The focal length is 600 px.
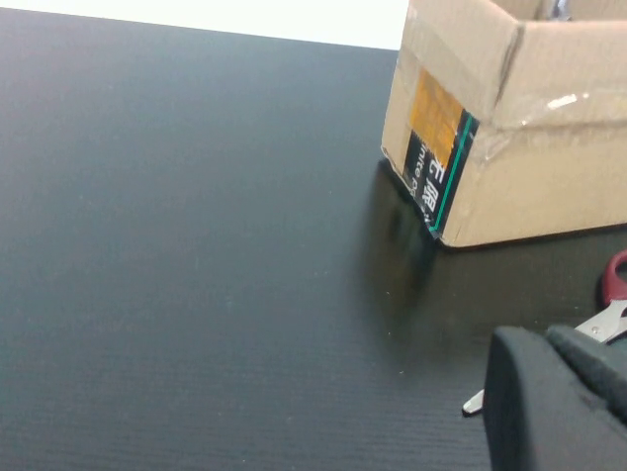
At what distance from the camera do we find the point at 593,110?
298 mm

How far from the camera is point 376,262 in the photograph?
1.088 feet

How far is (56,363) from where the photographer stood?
0.256 m

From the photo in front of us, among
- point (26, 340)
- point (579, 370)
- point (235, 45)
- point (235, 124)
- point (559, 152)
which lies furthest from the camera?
point (235, 45)

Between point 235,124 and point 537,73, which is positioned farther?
point 235,124

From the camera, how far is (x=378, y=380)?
0.882 feet

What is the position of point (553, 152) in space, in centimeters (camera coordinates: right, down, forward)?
(12.4, -4.3, 31.4)

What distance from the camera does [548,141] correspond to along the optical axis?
0.307 meters

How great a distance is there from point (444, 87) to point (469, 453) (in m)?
0.185

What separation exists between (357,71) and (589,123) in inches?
10.17

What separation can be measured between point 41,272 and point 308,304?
0.434 feet

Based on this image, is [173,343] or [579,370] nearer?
[579,370]

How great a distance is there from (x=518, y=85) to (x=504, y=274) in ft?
0.358

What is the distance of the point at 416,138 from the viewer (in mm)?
364

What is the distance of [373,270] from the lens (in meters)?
0.326

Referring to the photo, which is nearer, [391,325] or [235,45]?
[391,325]

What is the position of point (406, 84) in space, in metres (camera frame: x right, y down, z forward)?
(0.057, -0.093, 0.373)

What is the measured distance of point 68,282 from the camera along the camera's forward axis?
293 mm

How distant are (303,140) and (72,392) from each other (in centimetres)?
24.1

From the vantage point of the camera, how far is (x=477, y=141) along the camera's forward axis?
29.8cm

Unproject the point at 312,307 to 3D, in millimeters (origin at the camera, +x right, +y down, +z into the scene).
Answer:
(-1, 36, 299)

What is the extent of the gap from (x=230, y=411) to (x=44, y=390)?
76 mm

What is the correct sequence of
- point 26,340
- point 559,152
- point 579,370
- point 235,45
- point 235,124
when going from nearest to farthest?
point 579,370 < point 26,340 < point 559,152 < point 235,124 < point 235,45
